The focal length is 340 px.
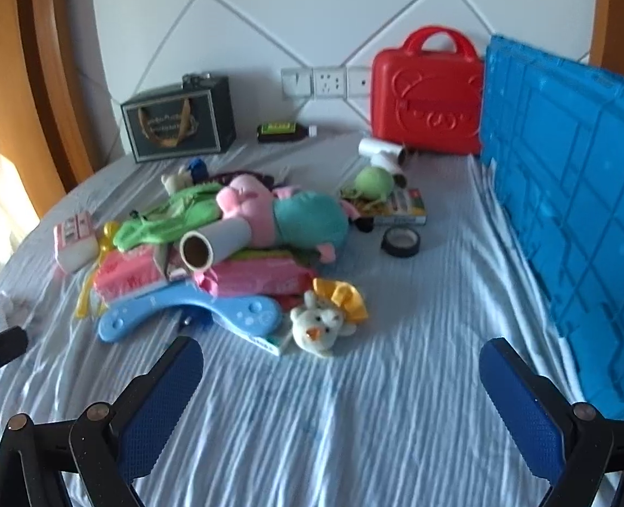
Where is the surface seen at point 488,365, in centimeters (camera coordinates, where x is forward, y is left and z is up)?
(9.8, -5.9, -3.9)

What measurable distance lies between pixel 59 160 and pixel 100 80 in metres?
0.272

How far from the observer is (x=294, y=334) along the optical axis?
36.1cm

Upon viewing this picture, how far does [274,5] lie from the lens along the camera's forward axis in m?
0.643

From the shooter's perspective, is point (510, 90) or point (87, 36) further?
point (87, 36)

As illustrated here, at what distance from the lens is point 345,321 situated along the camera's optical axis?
0.379 m

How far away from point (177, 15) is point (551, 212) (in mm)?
911

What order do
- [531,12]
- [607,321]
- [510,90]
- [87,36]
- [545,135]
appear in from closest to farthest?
[607,321]
[545,135]
[510,90]
[531,12]
[87,36]

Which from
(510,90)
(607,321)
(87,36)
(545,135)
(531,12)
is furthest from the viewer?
(87,36)

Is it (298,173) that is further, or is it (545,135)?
(298,173)

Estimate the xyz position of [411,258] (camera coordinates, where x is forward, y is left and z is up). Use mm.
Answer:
(470, -143, -8)

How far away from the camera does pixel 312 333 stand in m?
0.351

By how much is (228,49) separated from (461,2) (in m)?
0.596

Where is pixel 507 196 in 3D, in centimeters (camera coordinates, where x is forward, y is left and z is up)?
(40.5, -27.1, 7.9)

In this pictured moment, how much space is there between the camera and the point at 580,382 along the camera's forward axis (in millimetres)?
248

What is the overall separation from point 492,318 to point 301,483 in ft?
0.968

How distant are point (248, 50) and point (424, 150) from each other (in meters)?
0.502

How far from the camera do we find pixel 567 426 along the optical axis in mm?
54

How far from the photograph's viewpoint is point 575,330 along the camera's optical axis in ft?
0.787

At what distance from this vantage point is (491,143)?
1.528 feet

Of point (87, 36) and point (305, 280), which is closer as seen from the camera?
point (305, 280)

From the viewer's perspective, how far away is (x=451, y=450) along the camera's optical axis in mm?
264

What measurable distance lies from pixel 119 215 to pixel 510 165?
71.9 cm
